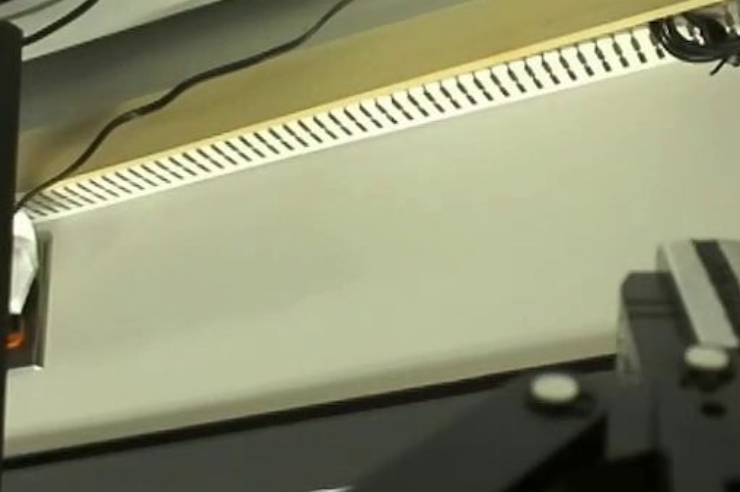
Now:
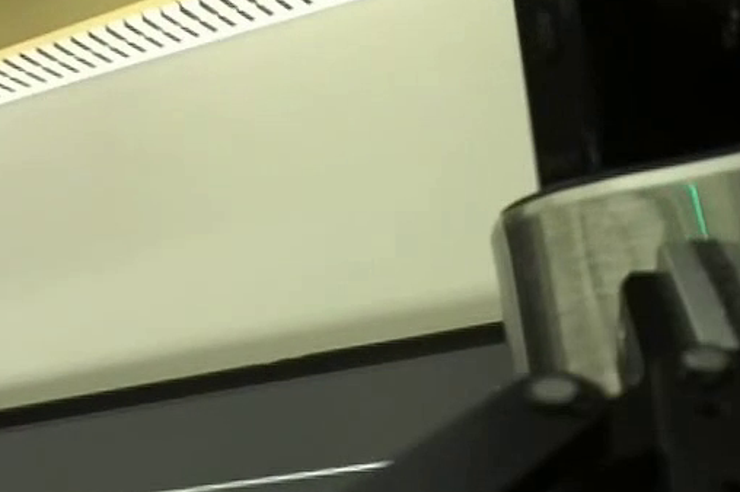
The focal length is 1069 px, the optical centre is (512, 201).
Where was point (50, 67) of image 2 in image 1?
[273, 145]
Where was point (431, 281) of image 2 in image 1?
[589, 316]
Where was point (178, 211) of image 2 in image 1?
[374, 260]
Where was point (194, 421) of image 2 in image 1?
[386, 428]
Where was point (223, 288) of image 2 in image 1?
[412, 322]
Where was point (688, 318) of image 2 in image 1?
on the gripper
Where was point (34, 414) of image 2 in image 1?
[244, 423]
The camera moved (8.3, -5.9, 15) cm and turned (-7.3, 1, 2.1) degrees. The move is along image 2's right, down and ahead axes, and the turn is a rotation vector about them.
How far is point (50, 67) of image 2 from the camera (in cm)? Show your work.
Same point in image 1: (273, 145)
Lens distortion: small
With the camera's turn undone = (273, 145) rotated by (7.3, -1, -2.1) degrees = (245, 16)
Disparity in x = 245 - 50 = 195 px
Pixels from centre = 245 - 512 = -267 px
Depth = (focal length · move right - pixels from centre · move ahead) / disparity = (1069 · 8.3 - (-267) · 15) / 195 = (8872.7 - (-4005)) / 195 = 12877.7 / 195 = 66.0 cm
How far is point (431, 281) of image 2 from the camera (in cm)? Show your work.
Same point in image 1: (589, 316)
Lens distortion: small
With the camera's turn undone = (589, 316) rotated by (7.3, -1, -2.1) degrees = (572, 177)
Disparity in x = 572 - 431 = 141 px
Pixels from centre = 572 - 512 = 60 px
Depth = (focal length · move right - pixels from centre · move ahead) / disparity = (1069 · 8.3 - 60 · 15) / 141 = (8872.7 - 900) / 141 = 7972.7 / 141 = 56.5 cm
